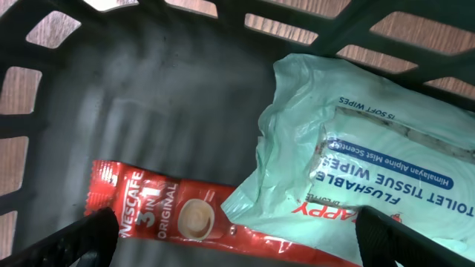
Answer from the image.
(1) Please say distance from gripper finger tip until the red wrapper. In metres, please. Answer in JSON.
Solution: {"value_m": 0.042}
